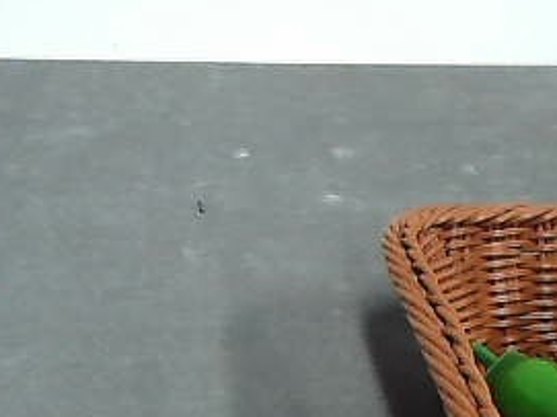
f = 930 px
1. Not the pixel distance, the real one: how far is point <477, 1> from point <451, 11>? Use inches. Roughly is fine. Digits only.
1
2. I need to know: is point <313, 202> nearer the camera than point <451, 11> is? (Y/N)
Y
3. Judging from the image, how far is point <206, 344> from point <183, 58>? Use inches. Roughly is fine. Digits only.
17
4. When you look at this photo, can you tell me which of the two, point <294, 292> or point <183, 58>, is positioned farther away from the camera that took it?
point <183, 58>
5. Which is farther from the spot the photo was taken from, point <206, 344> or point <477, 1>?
point <477, 1>
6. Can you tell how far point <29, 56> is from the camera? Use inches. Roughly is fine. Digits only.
30
